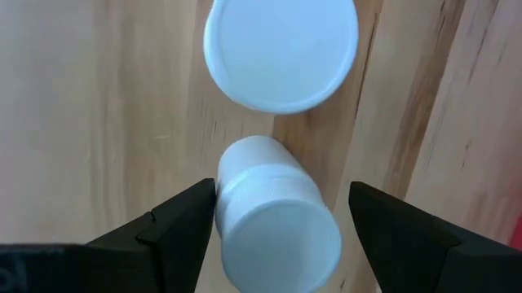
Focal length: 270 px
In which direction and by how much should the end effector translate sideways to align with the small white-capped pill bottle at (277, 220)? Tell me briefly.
6 millimeters left, more or less.
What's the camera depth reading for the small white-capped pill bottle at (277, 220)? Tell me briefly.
About 72 millimeters.
